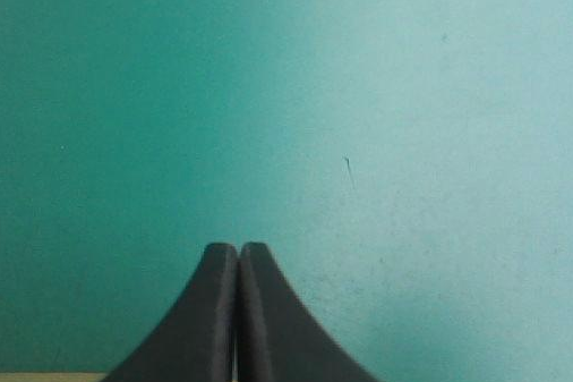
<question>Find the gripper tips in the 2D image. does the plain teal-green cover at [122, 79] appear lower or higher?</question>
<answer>The plain teal-green cover at [122, 79] is higher in the 2D image.</answer>
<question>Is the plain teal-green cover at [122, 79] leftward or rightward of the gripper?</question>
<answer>left</answer>
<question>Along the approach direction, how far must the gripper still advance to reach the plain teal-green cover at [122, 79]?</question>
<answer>Still 25.7 cm.</answer>
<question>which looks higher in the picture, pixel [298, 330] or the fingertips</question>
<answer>The fingertips are higher in the picture.</answer>
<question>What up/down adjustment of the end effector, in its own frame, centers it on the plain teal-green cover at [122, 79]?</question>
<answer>Go 2.3 cm down.</answer>
